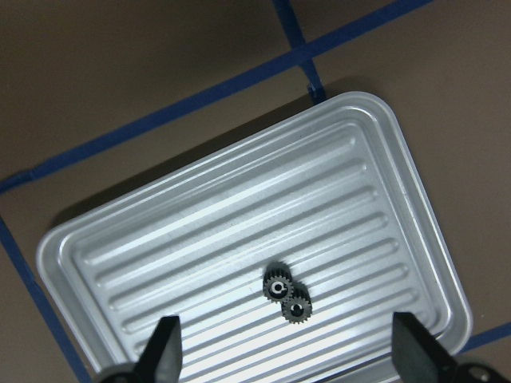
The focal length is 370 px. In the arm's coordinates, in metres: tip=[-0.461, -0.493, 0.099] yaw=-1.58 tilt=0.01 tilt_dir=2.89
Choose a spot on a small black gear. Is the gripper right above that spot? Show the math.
Small black gear: pixel (277, 285)
Spot straight below the gripper: (274, 255)
Offset right in the picture ≈ 0.001 m
Offset up in the picture ≈ -0.020 m
Picture right, in the arm's axes = (cos(yaw), sin(yaw)) = (cos(-1.58), sin(-1.58)) = (-0.009, -1.000)
Picture up, in the arm's axes = (-sin(yaw), cos(yaw)) = (1.000, -0.009)
Move = offset right × picture right + offset up × picture up = 0.001 × (-0.009, -1.000) + (-0.020) × (1.000, -0.009) = (-0.020, -0.001) m
Goal = tip + move = (-0.461, -0.493) + (-0.020, -0.001) = (-0.481, -0.494) m
Distance to move = √((-0.020)² + (-0.001)²) = 0.02002 m
Lined up (within 0.02 m)? 0.02002 ≥ 0.02, so no
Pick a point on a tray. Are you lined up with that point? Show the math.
Tray: pixel (320, 195)
Spot straight below the gripper: (274, 255)
Offset right in the picture ≈ 0.032 m
Offset up in the picture ≈ 0.043 m
Picture right, in the arm's axes = (cos(yaw), sin(yaw)) = (cos(-1.58), sin(-1.58)) = (-0.009, -1.000)
Picture up, in the arm's axes = (-sin(yaw), cos(yaw)) = (1.000, -0.009)
Move = offset right × picture right + offset up × picture up = 0.032 × (-0.009, -1.000) + 0.043 × (1.000, -0.009) = (0.043, -0.032) m
Goal = tip + move = (-0.461, -0.493) + (0.043, -0.032) = (-0.418, -0.525) m
Distance to move = √(0.043² + (-0.032)²) = 0.054 m
Lined up (within 0.02 m)? 0.054 ≥ 0.02, so no
